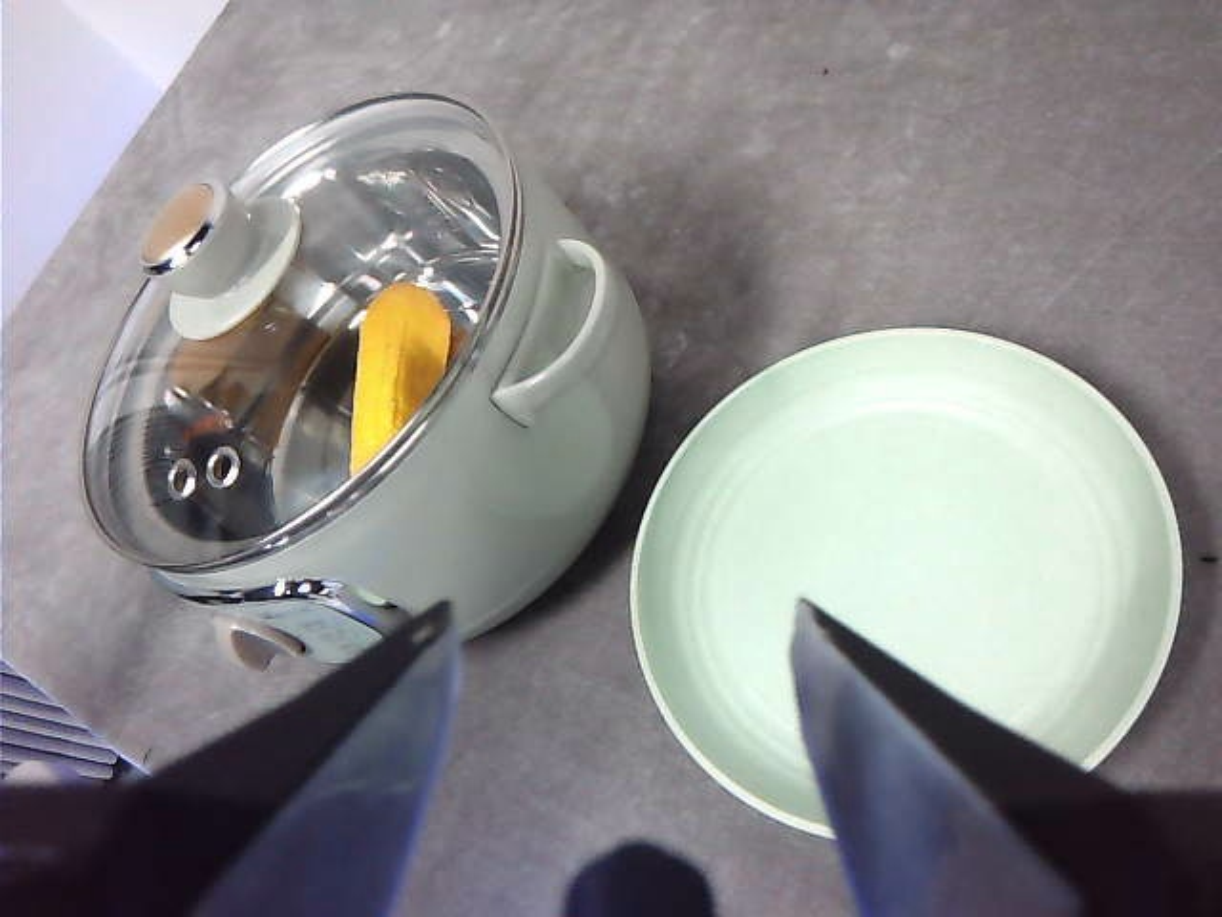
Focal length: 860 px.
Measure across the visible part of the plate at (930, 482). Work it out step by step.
Actual size ≈ 20.1 cm
Opposite edges: (636, 639), (1169, 498)
Apparent size = √((1169 - 636)² + (639 - 498)²) = 551 px
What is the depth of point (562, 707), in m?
0.391
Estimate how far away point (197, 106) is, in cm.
93.0
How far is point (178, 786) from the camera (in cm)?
7.6
